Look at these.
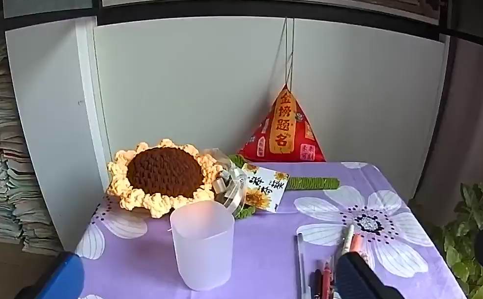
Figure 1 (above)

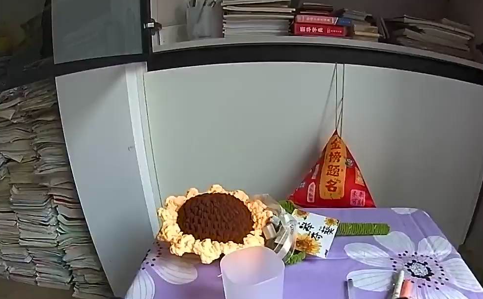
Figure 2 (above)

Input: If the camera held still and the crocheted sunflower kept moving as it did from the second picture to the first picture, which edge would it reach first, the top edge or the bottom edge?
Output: The top edge
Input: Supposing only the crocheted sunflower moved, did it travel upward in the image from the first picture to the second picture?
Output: No
